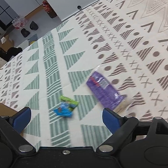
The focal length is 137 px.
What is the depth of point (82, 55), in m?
0.409
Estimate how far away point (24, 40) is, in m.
2.011
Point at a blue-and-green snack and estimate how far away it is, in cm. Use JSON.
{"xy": [65, 106], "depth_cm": 30.2}
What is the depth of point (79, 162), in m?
0.049
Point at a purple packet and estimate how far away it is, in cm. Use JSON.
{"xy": [102, 89], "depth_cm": 27.3}
